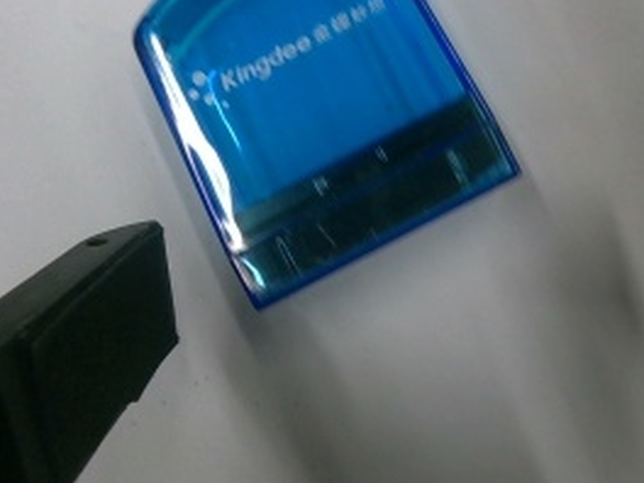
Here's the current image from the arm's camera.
Let me know the depth of the surface at x=169, y=245. I need it in cm. Digits only. 11.7
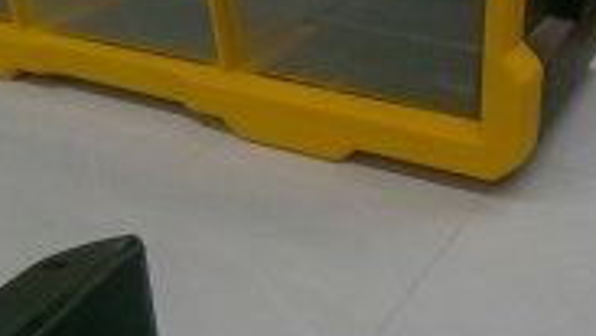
Let me know the depth of the surface at x=372, y=308. I need it in cm. Digits only. 21.9
